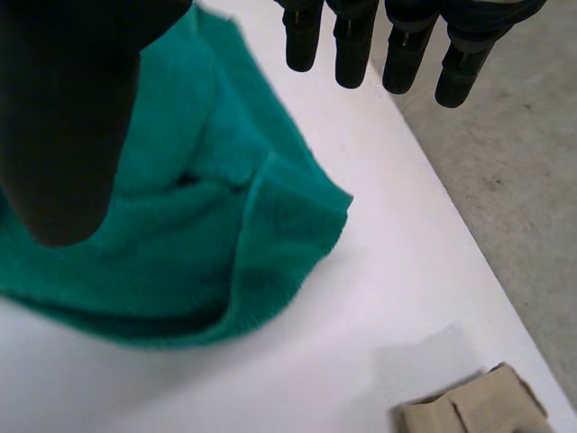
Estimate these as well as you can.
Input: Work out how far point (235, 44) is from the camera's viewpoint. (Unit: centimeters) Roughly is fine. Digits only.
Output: 42
